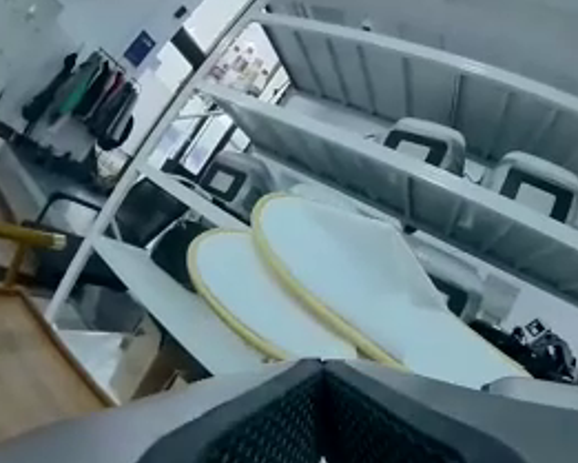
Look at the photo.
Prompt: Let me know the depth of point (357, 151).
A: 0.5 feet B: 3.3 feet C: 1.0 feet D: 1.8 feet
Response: B

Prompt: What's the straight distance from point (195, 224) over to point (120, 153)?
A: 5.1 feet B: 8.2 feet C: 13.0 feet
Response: C

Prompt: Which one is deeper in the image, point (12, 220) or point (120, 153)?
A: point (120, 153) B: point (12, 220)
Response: A

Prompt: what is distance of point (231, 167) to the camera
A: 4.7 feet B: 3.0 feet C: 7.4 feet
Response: A

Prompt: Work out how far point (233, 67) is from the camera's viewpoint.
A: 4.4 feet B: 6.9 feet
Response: A

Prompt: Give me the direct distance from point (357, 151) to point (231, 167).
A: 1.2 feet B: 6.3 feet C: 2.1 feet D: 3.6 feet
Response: C

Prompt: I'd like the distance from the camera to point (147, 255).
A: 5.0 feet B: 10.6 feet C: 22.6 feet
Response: A

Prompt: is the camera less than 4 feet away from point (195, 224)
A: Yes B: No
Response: B

